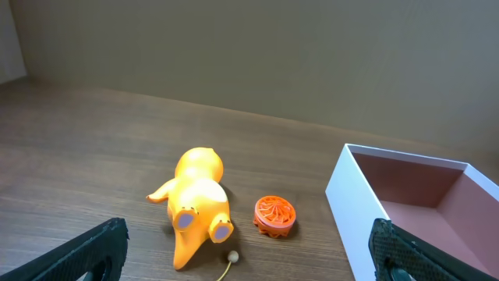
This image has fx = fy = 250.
(1) The small orange ridged disc at (274, 219) — how wide is it in reality?
a. 1.1 centimetres
b. 2.4 centimetres
c. 4.9 centimetres
Solution: c
